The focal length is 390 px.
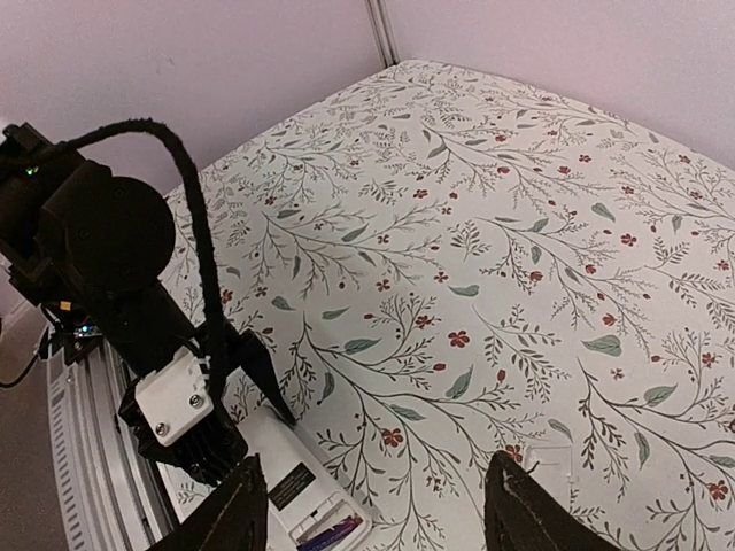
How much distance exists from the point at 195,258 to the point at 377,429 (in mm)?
337

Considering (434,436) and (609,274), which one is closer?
(434,436)

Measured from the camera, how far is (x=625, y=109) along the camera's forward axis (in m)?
0.459

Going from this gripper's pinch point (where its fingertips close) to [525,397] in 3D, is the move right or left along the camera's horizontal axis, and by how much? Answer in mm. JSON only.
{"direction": "right", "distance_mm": 113}

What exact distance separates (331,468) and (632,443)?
21.9 cm

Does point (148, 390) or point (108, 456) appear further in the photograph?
point (108, 456)

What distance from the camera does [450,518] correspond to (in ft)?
0.727

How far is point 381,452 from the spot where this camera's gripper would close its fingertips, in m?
0.188

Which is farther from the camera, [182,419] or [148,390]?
[148,390]

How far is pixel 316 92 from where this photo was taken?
0.769m

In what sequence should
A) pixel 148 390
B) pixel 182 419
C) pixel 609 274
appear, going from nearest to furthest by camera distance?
1. pixel 182 419
2. pixel 148 390
3. pixel 609 274

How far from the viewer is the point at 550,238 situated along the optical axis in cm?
35.3

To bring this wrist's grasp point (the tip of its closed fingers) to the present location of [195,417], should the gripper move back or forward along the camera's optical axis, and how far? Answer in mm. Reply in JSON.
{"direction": "forward", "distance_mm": 81}

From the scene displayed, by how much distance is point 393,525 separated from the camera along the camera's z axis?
8.95 inches

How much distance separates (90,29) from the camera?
17.35 inches

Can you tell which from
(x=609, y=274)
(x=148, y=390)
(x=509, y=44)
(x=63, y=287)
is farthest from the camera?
(x=509, y=44)

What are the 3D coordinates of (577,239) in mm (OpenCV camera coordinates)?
(201, -33, 344)

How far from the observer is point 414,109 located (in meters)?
0.595

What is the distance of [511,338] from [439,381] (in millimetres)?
69

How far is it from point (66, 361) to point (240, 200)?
0.341 m

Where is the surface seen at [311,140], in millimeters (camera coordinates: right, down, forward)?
(-94, -215, 609)

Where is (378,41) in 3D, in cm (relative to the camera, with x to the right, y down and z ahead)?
(2.0, -52.4, 78.4)

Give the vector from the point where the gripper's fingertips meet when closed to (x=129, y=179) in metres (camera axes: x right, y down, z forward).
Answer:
(-0.120, -0.098, 0.071)

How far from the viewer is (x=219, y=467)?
16.8 cm

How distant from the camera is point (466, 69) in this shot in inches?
26.28

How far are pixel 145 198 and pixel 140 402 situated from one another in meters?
0.114
